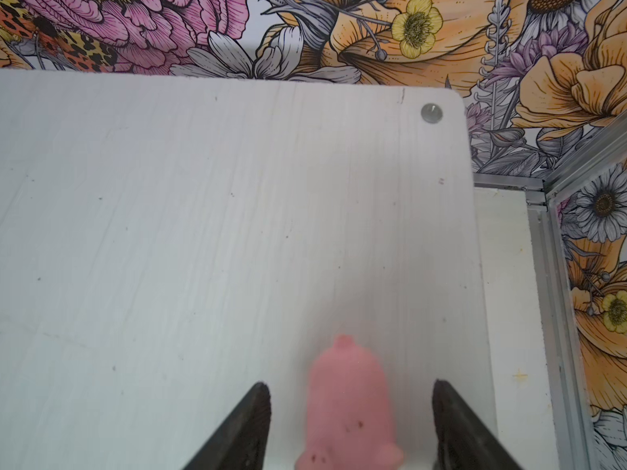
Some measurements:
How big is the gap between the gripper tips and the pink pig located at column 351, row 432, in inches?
0.5 inches
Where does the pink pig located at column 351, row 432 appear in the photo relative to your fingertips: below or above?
below
